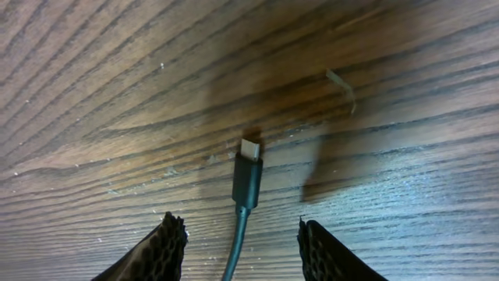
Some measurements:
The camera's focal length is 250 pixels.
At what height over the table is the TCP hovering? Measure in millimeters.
20
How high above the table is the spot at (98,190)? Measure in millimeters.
0
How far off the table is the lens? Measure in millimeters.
87
